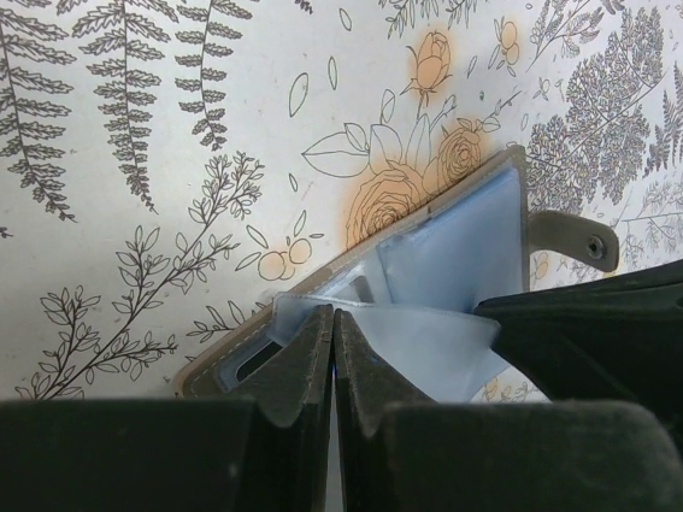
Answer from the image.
Input: Please report how much more distance separates the camera from the spot at (669, 77) than from the spot at (219, 263). In centimeters, please. Answer in a sentence.
Output: The depth of the spot at (669, 77) exceeds that of the spot at (219, 263) by 15.9 centimeters.
Input: which one closer to camera, the spot at (21, 318) or the spot at (618, 96)? Answer in a sentence.
Output: Comparing the spot at (21, 318) and the spot at (618, 96), the smaller distance from the camera belongs to the spot at (21, 318).
Input: Pick the farther one: the spot at (117, 465) or the spot at (440, 366). Answer in a sentence.
Output: Looking at the spot at (117, 465) and the spot at (440, 366), the one further back is the spot at (440, 366).
Input: What depth does the camera see the spot at (413, 149) at in centimeters? Answer in a sentence.
Output: The distance between the camera and the spot at (413, 149) comes out to 16.6 centimeters.
